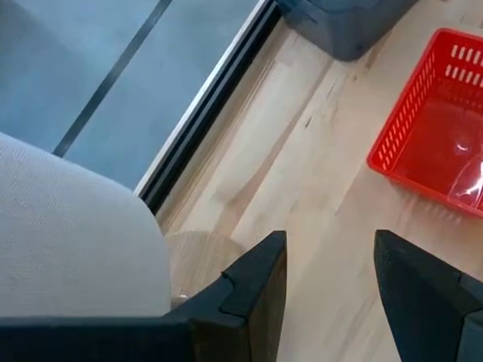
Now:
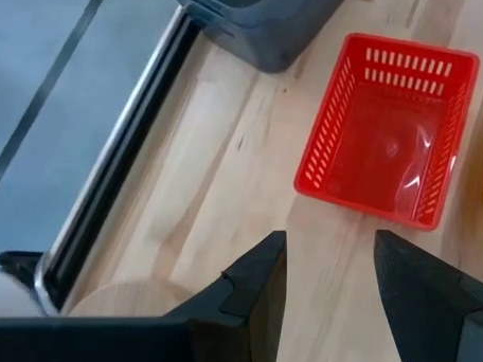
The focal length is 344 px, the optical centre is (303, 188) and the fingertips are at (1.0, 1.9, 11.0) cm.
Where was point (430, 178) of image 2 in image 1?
out of view
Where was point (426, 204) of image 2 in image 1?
out of view
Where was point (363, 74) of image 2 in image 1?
[444, 70]
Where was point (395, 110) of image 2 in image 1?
[470, 109]
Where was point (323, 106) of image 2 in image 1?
[403, 94]
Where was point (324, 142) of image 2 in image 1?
[399, 127]
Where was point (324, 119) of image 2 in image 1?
[403, 106]
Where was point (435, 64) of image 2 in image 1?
out of view
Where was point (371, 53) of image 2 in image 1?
[457, 50]
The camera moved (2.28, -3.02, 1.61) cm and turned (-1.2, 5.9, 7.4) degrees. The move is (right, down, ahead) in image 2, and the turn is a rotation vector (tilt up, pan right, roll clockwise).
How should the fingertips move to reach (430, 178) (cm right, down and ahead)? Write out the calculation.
Match in image 1: out of view, so can't triangulate
Estimated depth ≈ 29.6 cm
Right of the camera = (x − centre x) × depth ÷ focal length = (430 − 303) × 29.6 ÷ 344 = 10.9 cm
Down from the camera = (y − centre y) × depth ÷ focal length = (178 − 188) × 29.6 ÷ 344 = -0.9 cm
From the fingertips = (right, down, depth) − fingertips = (10.9, -0.9, 29.6) − (1.0, 1.9, 11.0) = (9.9, -2.8, 18.6) cm
If I closed now, would that point be between the fingertips? no
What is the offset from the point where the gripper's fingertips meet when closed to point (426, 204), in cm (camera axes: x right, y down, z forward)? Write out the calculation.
Match in image 1: out of view, so can't triangulate
Estimated depth ≈ 27.9 cm
Right of the camera = (x − centre x) × depth ÷ focal length = (426 − 303) × 27.9 ÷ 344 = 10.0 cm
Down from the camera = (y − centre y) × depth ÷ focal length = (204 − 188) × 27.9 ÷ 344 = 1.3 cm
From the fingertips = (right, down, depth) − fingertips = (10.0, 1.3, 27.9) − (1.0, 1.9, 11.0) = (9.0, -0.6, 16.9) cm
If I closed now, would that point be between the fingertips? no
